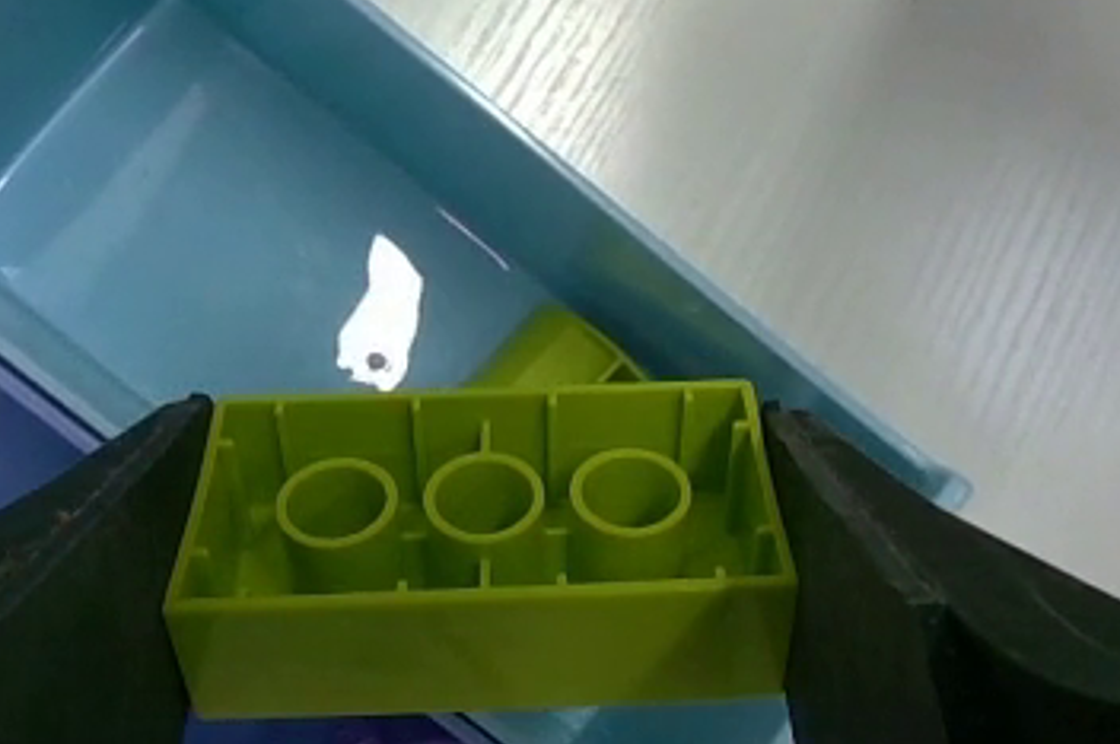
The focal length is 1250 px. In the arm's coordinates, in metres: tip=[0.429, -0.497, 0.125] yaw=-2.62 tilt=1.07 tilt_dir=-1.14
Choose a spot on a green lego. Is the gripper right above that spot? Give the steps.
Green lego: at (424, 551)
Where the gripper would land: (490, 435)
Error right in the image: about -0.007 m
Error up in the image: about -0.013 m
Image right, in the arm's axes = (cos(yaw), sin(yaw)) = (cos(-2.62), sin(-2.62)) = (-0.867, -0.498)
Image up, in the arm's axes = (-sin(yaw), cos(yaw)) = (0.498, -0.867)
Move = error right * image right + error up * image up = -0.007 * (-0.867, -0.498) + (-0.013) * (0.498, -0.867) = (0.000, 0.015) m
Target = tip + move = (0.429, -0.497) + (0.000, 0.015) = (0.429, -0.482) m
Length of the move = sqrt(0.000^2 + 0.015^2) = 0.015 m
Lined up (within 0.02 m)? 0.015 < 0.02, so yes
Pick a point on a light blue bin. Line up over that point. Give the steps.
Light blue bin: at (147, 151)
Where the gripper would land: (490, 435)
Error right in the image: about -0.056 m
Error up in the image: about 0.062 m
Image right, in the arm's axes = (cos(yaw), sin(yaw)) = (cos(-2.62), sin(-2.62)) = (-0.867, -0.498)
Image up, in the arm's axes = (-sin(yaw), cos(yaw)) = (0.498, -0.867)
Move = error right * image right + error up * image up = -0.056 * (-0.867, -0.498) + 0.062 * (0.498, -0.867) = (0.079, -0.026) m
Target = tip + move = (0.429, -0.497) + (0.079, -0.026) = (0.508, -0.523) m
Length of the move = sqrt(0.079^2 + (-0.026)^2) = 0.083 m
Already lined up (within 0.02 m)? 0.083 >= 0.02, so no
